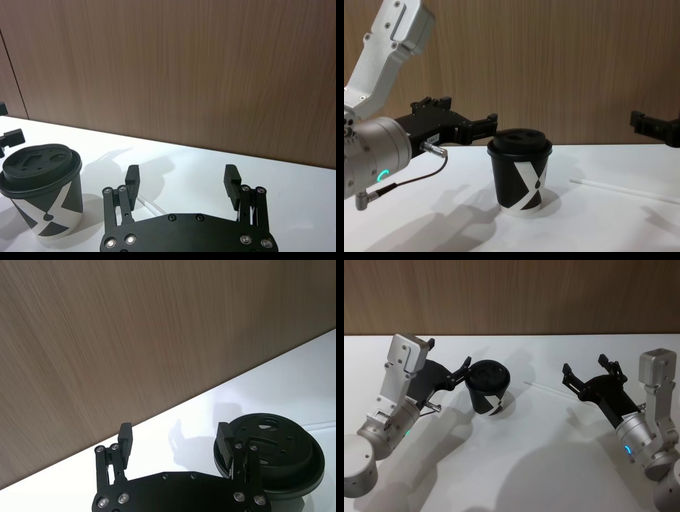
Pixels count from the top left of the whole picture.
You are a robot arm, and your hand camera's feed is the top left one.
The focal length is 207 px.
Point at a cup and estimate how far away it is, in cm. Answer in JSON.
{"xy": [44, 194], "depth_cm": 22.3}
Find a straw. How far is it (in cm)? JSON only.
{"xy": [148, 205], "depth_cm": 31.9}
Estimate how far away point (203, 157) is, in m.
0.43
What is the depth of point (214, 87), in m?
0.40
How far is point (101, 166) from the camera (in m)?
0.41
